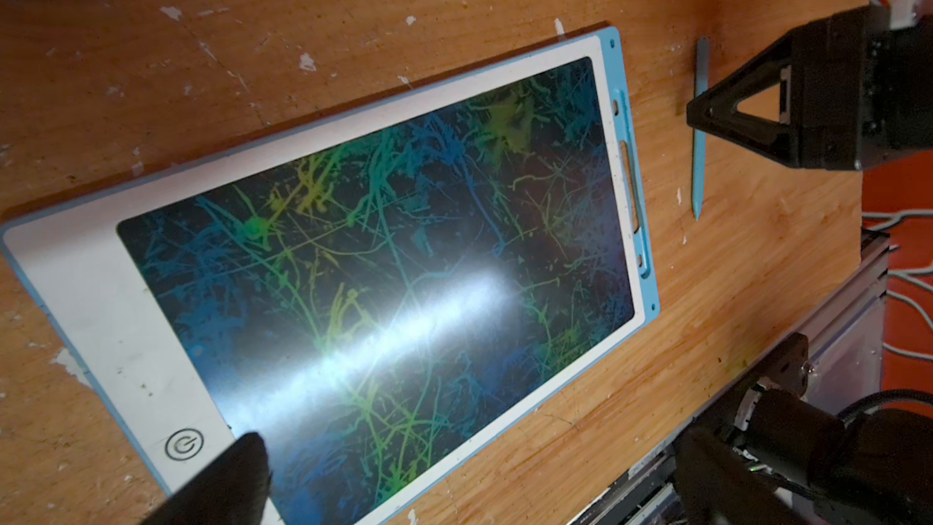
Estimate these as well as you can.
lateral move to align with the tablet at [352, 288]: Left: 5.5 cm.
the tablet at [352, 288] offset from the gripper tips along pointing direction: 9.4 cm.
